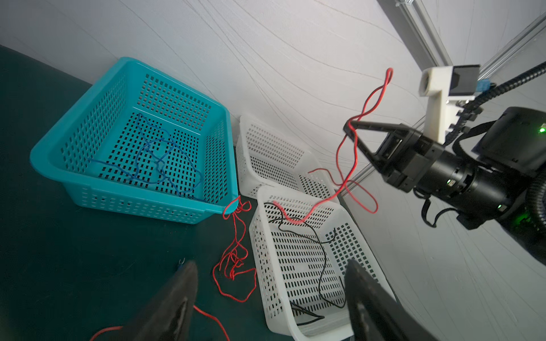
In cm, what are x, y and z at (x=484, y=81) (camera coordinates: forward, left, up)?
(21.6, -24.3, 8.8)

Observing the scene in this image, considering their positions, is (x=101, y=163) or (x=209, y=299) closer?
(x=209, y=299)

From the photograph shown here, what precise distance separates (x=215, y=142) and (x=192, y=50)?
0.715 feet

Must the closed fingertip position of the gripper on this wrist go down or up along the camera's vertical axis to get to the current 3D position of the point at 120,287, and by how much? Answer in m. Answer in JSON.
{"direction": "down", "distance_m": 0.106}

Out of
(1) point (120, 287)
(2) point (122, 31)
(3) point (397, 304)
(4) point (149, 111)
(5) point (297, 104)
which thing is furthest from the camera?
(5) point (297, 104)

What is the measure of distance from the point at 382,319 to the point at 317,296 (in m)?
0.450

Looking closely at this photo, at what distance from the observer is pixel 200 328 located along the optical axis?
0.284m

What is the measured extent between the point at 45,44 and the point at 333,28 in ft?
2.186

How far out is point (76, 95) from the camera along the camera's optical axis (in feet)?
1.377

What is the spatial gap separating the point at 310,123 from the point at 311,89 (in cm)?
12.0

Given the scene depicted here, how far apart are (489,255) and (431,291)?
0.631ft

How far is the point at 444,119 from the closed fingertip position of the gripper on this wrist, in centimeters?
26.7

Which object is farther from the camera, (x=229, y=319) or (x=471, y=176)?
(x=229, y=319)

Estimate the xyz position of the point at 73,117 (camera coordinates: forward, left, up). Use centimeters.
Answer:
(26.2, 26.9, 6.0)

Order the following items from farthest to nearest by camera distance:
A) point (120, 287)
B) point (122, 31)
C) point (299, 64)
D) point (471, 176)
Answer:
point (299, 64)
point (122, 31)
point (120, 287)
point (471, 176)

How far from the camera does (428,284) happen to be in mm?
640

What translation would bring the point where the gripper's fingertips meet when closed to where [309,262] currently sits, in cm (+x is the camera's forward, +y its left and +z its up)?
(40.3, -10.5, -18.7)

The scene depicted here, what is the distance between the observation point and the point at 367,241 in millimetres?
831

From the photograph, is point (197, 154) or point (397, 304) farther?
point (197, 154)

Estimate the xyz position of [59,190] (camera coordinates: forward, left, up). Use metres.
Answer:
(0.291, 0.319, -0.036)

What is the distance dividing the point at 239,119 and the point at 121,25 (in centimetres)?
33.7

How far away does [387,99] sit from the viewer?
0.677m

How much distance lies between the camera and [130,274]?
0.277 meters

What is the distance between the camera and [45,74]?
1.329ft

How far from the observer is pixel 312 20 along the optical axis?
1.569 ft

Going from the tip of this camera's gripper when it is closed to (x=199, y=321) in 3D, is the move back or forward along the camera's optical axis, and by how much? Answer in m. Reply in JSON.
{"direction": "forward", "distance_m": 0.195}

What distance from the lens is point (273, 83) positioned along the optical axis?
56.4 cm
